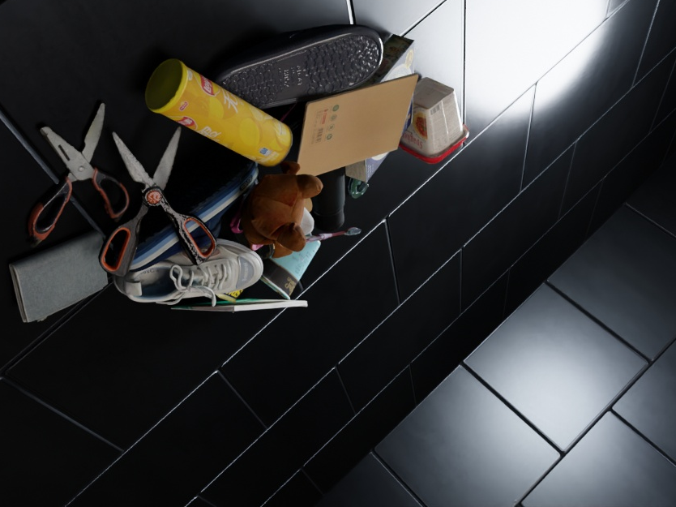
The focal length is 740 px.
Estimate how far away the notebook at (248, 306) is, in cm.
134.3
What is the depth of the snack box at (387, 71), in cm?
125.0
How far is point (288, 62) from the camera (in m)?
1.013
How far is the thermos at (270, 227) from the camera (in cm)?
127.4
